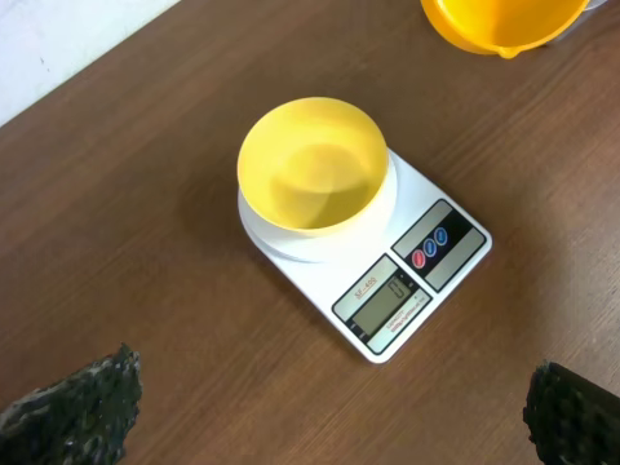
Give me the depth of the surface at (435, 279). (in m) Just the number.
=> 0.349
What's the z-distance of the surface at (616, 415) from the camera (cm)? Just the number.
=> 6.7
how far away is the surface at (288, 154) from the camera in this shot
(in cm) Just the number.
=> 38.0
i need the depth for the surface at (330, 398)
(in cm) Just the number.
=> 34.2
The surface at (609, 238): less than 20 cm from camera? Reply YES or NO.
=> NO
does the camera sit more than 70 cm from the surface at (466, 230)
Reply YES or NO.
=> NO
